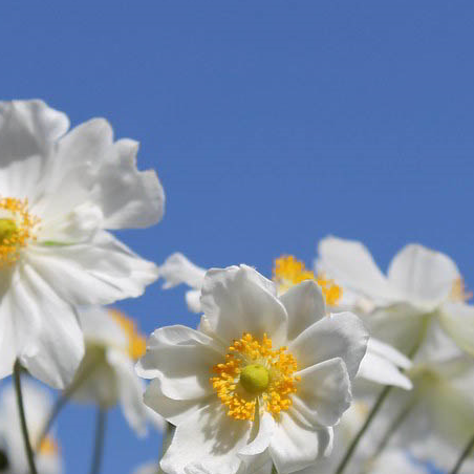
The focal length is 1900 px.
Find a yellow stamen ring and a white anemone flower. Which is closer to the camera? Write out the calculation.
Yellow stamen ring: at (255, 378), depth ≈ 47.9 cm
White anemone flower: at (12, 244), depth ≈ 53.0 cm
Depths: 47.9 < 53.0
Closer: yellow stamen ring
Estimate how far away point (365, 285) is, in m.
0.573
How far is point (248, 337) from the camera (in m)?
0.484
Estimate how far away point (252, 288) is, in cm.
47.1
